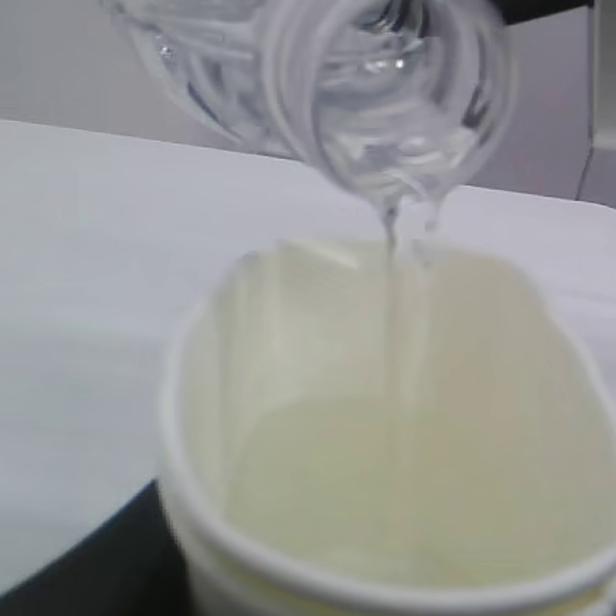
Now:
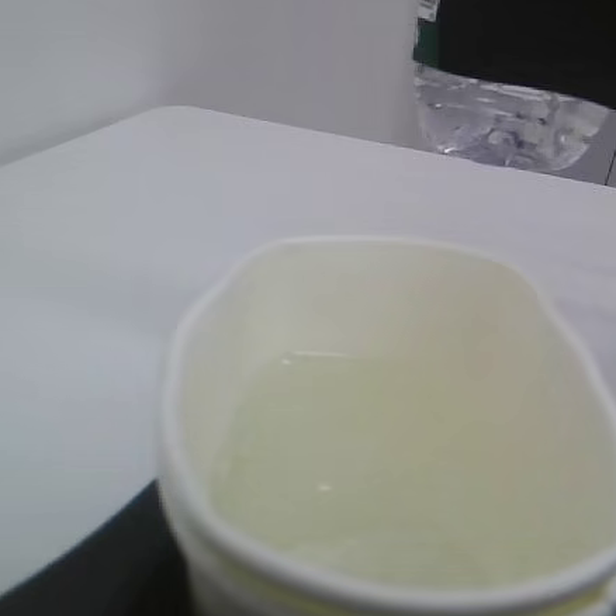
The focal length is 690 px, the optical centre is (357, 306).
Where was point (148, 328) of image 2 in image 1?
out of view
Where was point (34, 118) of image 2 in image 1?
out of view
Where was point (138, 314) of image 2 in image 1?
out of view
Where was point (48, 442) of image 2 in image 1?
out of view
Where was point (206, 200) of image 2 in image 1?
out of view
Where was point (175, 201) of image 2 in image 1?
out of view
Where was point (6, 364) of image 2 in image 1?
out of view
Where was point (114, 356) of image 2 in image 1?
out of view
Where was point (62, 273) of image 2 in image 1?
out of view
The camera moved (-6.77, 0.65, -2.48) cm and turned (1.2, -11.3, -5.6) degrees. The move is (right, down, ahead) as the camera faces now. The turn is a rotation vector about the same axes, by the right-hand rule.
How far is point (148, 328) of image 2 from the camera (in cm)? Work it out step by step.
Same point in image 1: out of view, so can't triangulate
Depth ≈ 32.3 cm
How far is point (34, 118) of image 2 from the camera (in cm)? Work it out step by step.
Same point in image 1: out of view, so can't triangulate
Depth ≈ 50.0 cm
